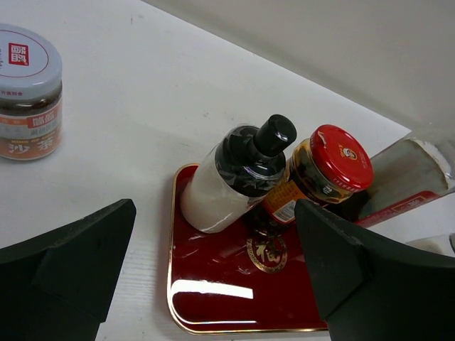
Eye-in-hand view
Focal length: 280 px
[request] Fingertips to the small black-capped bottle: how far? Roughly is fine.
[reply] 67 mm
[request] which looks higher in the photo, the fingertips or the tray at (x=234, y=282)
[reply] The fingertips
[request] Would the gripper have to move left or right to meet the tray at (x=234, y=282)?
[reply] Right
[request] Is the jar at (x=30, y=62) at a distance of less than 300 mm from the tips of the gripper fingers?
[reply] Yes
